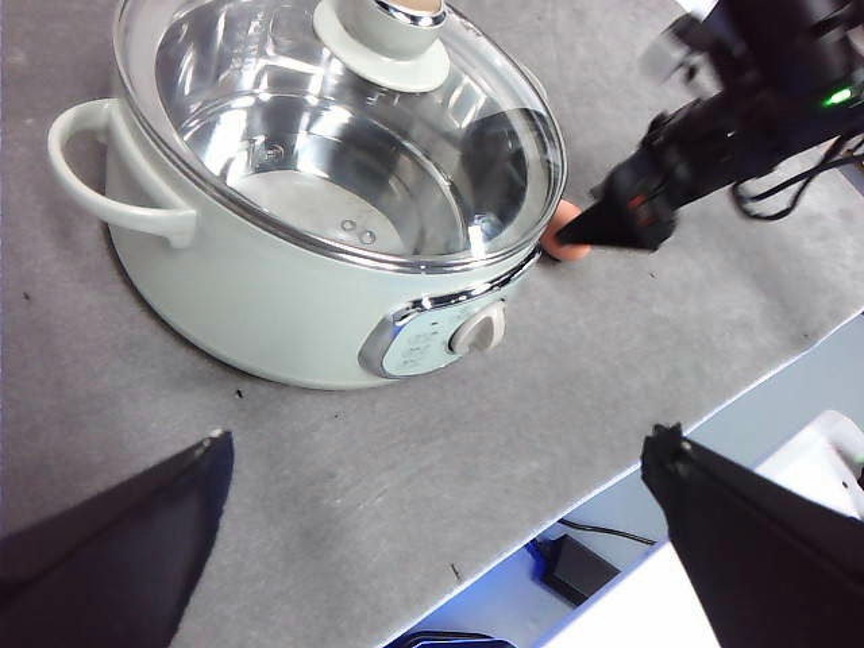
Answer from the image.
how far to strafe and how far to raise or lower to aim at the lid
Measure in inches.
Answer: 2.8 in left, 2.0 in up
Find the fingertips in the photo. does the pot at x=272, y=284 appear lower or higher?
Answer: higher
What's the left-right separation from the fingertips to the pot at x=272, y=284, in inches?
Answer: 3.0 in left
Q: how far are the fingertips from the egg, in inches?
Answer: 16.0 in
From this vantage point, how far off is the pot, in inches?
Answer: 10.8 in
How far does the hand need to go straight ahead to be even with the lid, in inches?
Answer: 13.2 in
